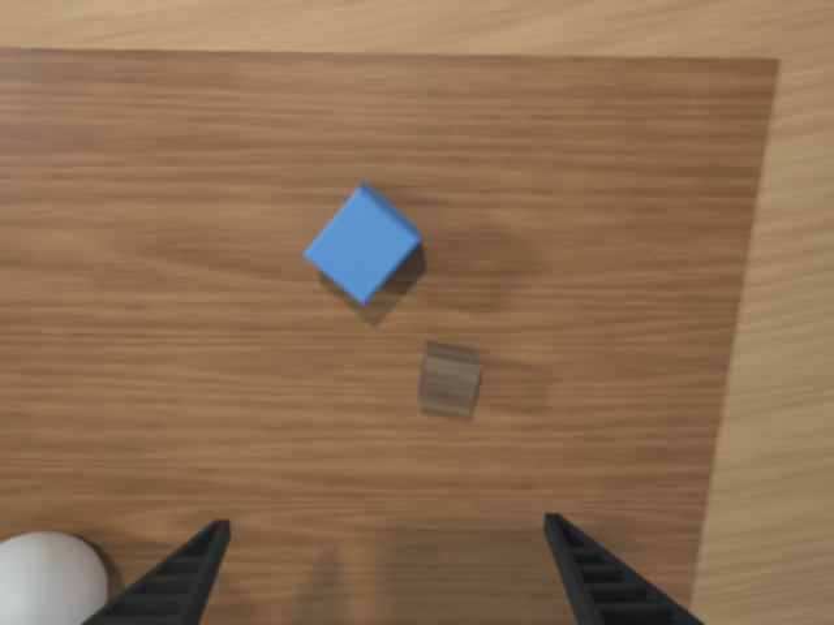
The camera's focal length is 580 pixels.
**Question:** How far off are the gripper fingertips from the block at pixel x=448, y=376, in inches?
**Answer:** Close to 4.3 in.

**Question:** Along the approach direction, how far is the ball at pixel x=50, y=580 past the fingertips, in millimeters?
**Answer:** It's 92 mm.

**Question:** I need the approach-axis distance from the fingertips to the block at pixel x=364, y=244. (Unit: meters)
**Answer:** That'd be 0.097 m.

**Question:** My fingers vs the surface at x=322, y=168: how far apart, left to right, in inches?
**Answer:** Looks like 1.0 in left.

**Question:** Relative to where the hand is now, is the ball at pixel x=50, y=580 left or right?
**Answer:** Should be left.

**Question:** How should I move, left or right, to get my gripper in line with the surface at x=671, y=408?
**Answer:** Pretty sure it's right.

